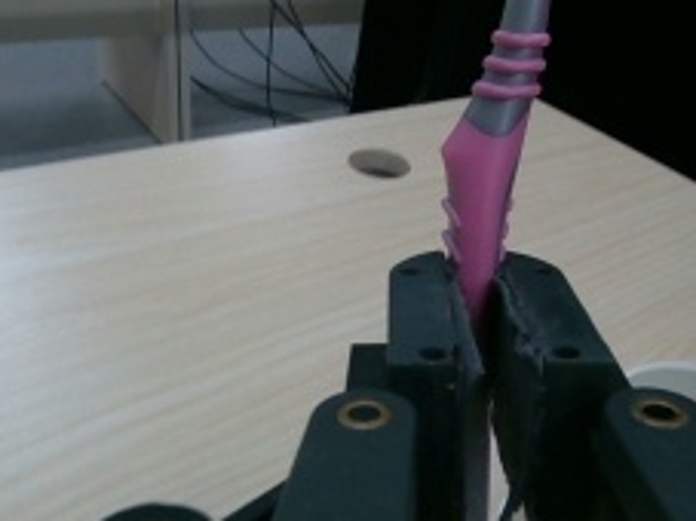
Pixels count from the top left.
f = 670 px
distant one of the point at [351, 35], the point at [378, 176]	the point at [351, 35]
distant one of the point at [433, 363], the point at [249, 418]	the point at [249, 418]
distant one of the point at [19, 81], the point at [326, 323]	the point at [19, 81]
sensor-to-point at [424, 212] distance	18.6 in
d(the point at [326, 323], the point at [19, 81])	82.2 in
